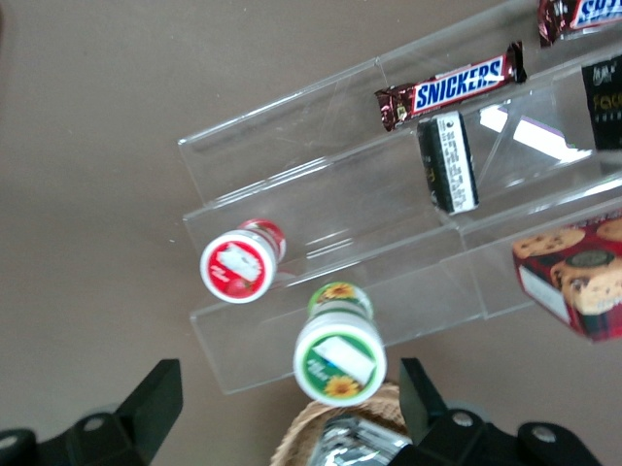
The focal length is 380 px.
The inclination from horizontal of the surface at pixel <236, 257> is 2 degrees.
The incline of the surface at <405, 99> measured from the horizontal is 22 degrees.
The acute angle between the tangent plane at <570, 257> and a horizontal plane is 86 degrees.
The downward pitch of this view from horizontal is 78 degrees.
